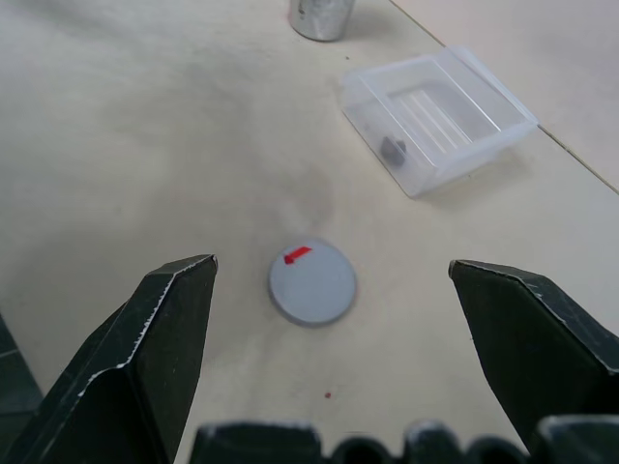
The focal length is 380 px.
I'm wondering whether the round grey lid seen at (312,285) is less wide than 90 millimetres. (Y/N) Y.
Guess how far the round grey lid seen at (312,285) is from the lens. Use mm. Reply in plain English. That's 207 millimetres.
